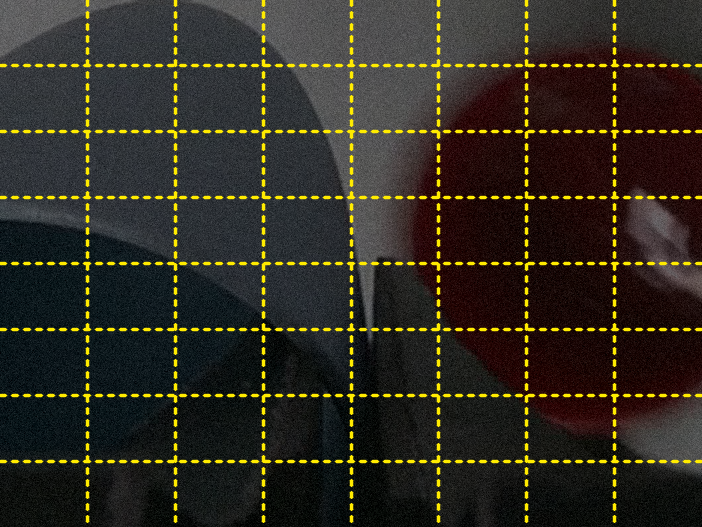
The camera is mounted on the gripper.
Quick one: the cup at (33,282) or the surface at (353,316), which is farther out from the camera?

The cup at (33,282).

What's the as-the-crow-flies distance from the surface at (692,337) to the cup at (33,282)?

Roughly 22.6 cm.

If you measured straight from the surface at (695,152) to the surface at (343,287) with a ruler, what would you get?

Roughly 24.3 cm.

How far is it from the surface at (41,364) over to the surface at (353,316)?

Roughly 6.6 cm.

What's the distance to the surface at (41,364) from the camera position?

Roughly 16.4 cm.

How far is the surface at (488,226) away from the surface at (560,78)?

Roughly 5.1 cm.

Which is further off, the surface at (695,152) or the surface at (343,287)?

The surface at (695,152).

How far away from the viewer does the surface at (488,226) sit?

Roughly 32.0 cm.

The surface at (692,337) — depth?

Roughly 32.6 cm.

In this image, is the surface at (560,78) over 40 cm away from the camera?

No.

